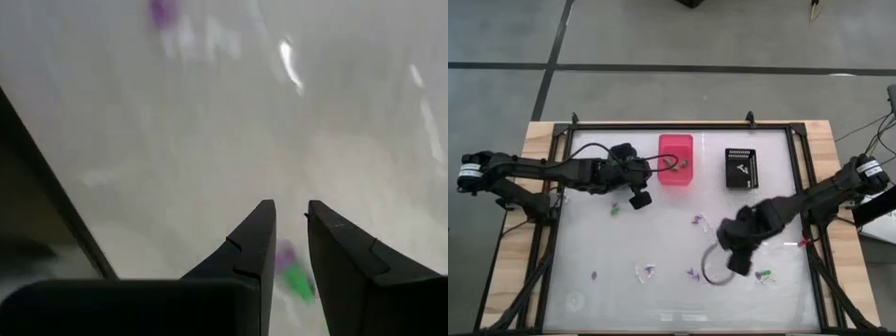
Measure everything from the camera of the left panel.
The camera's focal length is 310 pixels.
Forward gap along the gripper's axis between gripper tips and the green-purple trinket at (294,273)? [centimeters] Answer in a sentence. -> The approach-axis offset between the TCP and the green-purple trinket at (294,273) is 9.8 centimeters.
